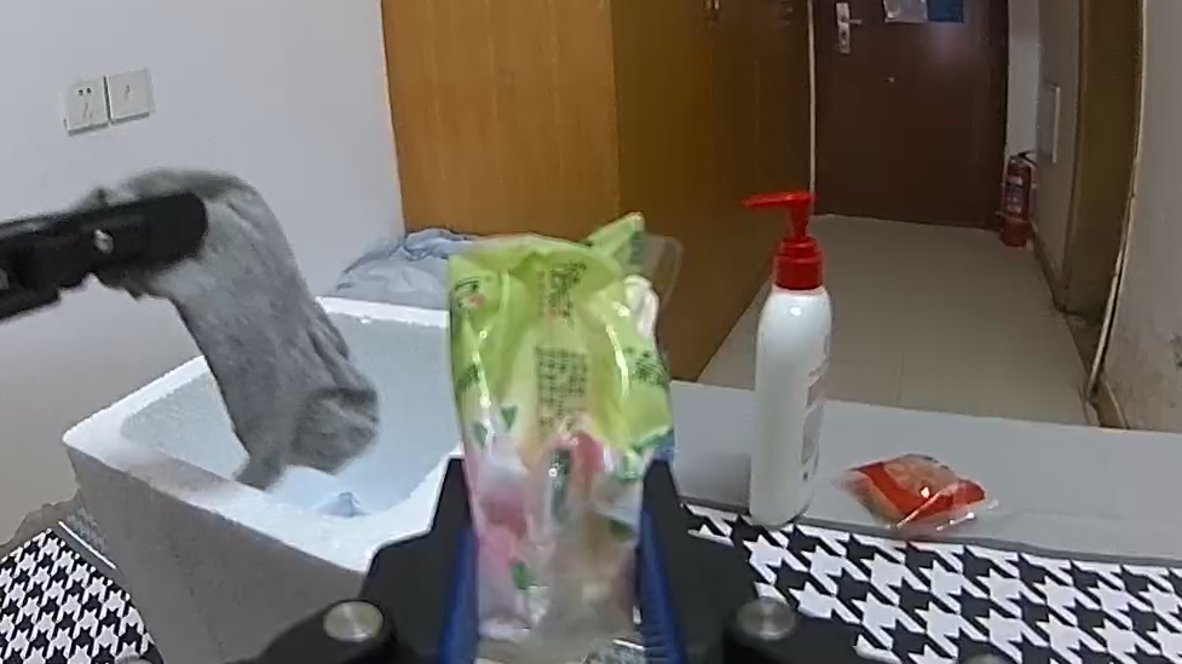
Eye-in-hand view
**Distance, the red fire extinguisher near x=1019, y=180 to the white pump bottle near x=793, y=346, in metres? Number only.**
3.473

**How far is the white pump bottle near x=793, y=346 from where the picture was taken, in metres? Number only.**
0.390

